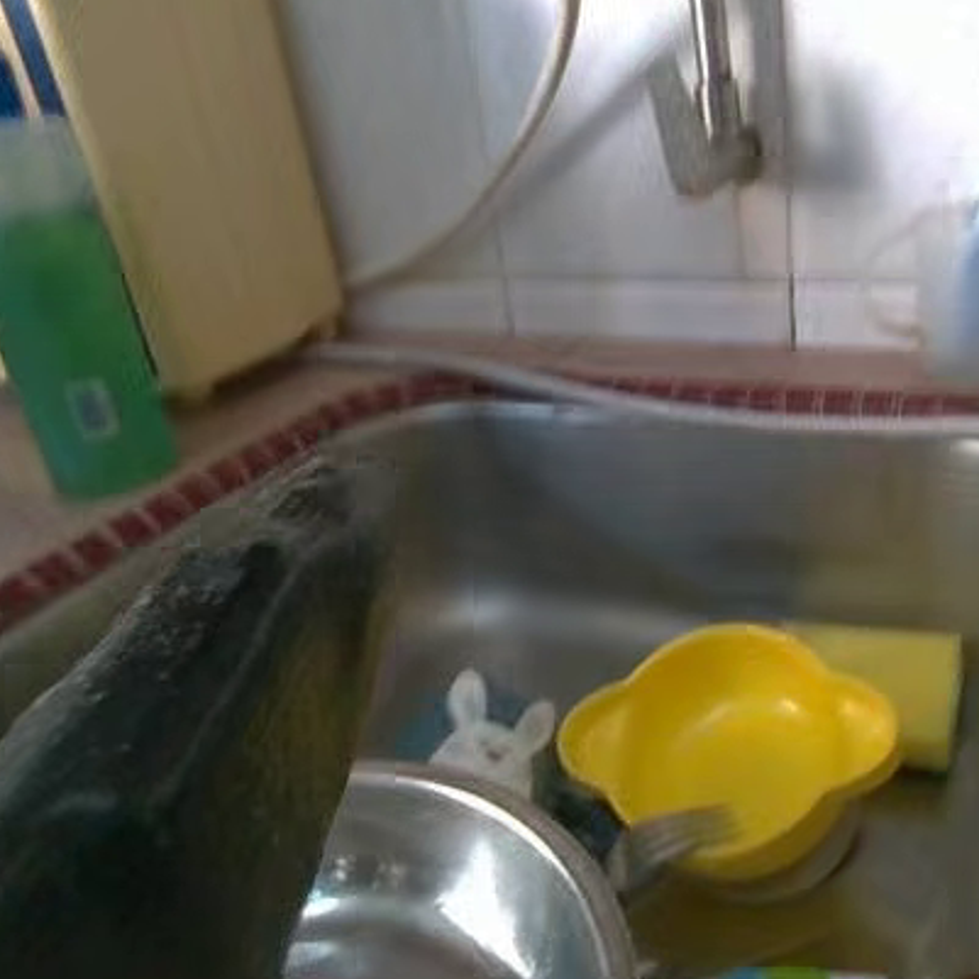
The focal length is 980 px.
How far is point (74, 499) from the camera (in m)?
0.479
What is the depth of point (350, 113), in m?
0.635
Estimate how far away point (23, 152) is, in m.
0.424
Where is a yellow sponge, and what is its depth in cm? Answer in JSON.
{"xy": [914, 665], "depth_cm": 48.7}
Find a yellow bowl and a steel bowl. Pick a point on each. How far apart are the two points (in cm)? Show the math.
Yellow bowl: at (736, 718), depth ≈ 44.7 cm
Steel bowl: at (465, 931), depth ≈ 19.9 cm
Gap across the image ≈ 8.5 cm
Depth gap = 44.7 - 19.9 = 24.8 cm
Distance = √(gap across the image² + depth gap²) = √(8.5² + 24.8²) = 26.2 cm
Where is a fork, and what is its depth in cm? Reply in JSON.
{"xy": [660, 841], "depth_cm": 39.6}
